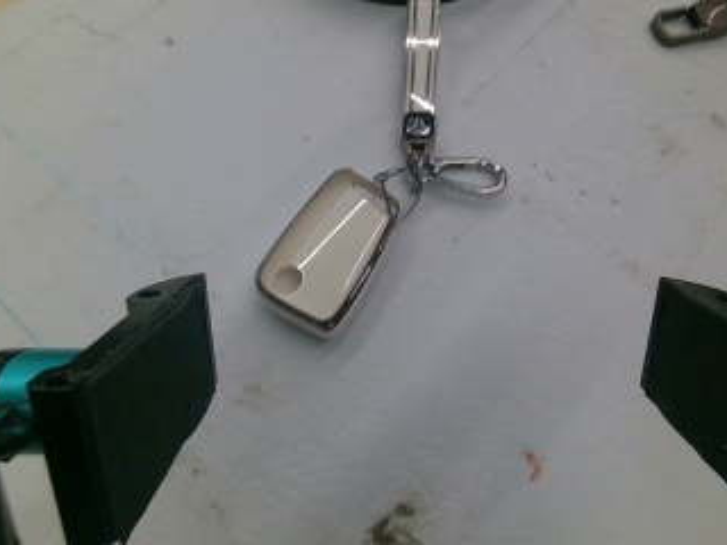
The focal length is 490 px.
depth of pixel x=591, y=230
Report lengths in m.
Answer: Approx. 0.212 metres.
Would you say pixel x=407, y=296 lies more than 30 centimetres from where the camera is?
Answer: No.
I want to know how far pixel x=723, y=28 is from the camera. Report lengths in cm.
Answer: Approx. 24.6 centimetres.
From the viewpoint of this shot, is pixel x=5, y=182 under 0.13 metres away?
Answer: No.
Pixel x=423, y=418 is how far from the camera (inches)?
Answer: Approx. 7.3 inches.
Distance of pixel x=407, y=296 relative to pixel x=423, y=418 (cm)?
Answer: Approx. 5.0 centimetres.
